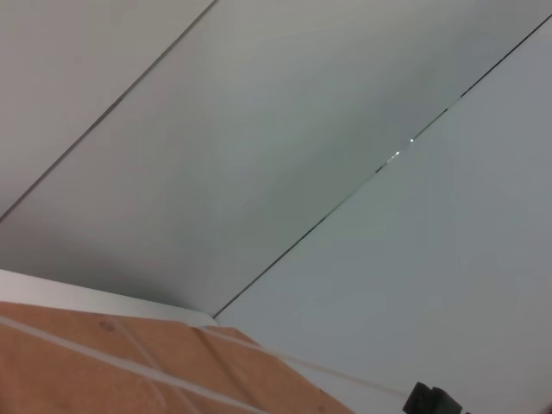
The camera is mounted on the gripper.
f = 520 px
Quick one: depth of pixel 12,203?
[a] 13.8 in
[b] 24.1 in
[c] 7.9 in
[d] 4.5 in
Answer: b
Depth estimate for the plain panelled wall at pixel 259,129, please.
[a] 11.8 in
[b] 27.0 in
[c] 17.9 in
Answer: b
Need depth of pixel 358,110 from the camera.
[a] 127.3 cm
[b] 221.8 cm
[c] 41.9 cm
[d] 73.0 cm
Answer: d
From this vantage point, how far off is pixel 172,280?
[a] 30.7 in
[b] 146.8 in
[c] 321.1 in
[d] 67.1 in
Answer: a
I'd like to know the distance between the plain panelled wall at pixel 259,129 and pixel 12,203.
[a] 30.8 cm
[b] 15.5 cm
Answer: a
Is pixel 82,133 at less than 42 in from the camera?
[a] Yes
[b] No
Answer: a
